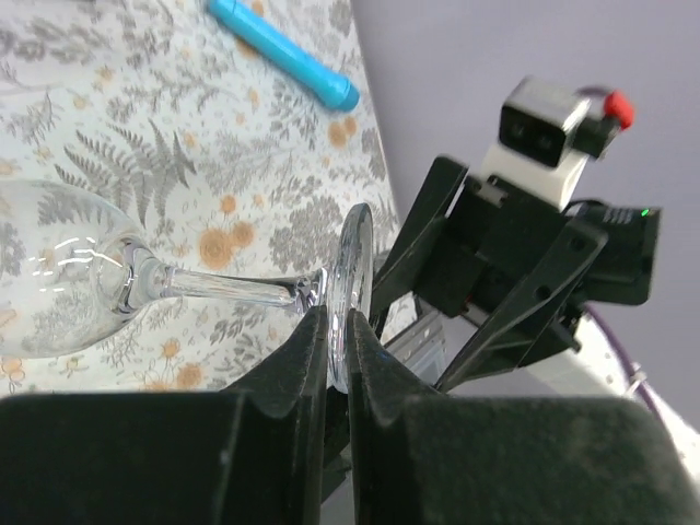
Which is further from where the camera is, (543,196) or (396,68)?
(396,68)

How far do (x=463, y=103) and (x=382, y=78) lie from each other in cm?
15.7

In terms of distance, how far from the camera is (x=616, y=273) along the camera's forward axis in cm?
29.8

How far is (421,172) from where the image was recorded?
2.524 ft

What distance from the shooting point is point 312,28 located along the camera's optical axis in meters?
0.623

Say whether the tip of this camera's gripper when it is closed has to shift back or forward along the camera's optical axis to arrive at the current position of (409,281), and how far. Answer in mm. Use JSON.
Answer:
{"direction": "forward", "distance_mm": 149}

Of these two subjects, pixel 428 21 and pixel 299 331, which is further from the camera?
pixel 428 21

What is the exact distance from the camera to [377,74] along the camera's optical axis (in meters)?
0.757

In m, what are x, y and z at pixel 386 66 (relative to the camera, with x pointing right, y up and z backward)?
(0.079, 0.349, -0.743)

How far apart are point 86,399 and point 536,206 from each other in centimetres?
27.5

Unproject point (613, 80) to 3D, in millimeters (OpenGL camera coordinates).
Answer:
(361, 247, -562)

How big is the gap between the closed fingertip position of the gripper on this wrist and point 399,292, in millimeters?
150

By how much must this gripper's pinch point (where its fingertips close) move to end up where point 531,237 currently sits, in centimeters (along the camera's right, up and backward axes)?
(12.0, 3.6, -11.8)

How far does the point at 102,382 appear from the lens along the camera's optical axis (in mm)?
386

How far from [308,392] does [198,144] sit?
447 mm

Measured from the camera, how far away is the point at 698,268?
559 millimetres

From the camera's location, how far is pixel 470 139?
69.7 cm

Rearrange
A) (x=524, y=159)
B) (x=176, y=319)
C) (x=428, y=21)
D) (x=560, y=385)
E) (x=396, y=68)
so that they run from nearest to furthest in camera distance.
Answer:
(x=524, y=159)
(x=560, y=385)
(x=176, y=319)
(x=428, y=21)
(x=396, y=68)

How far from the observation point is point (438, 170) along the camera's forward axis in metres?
0.282

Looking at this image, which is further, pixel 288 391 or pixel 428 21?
pixel 428 21

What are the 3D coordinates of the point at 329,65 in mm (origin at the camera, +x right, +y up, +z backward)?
(-18, 305, -647)

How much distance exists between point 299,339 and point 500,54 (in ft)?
2.204

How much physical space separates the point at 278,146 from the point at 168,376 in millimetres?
313

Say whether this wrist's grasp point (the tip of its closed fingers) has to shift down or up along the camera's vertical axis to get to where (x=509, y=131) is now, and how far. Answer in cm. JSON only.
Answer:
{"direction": "up", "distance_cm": 10.1}

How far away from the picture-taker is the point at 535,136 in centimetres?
25.1

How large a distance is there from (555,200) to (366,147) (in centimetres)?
47.5

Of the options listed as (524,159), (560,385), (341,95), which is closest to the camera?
(524,159)
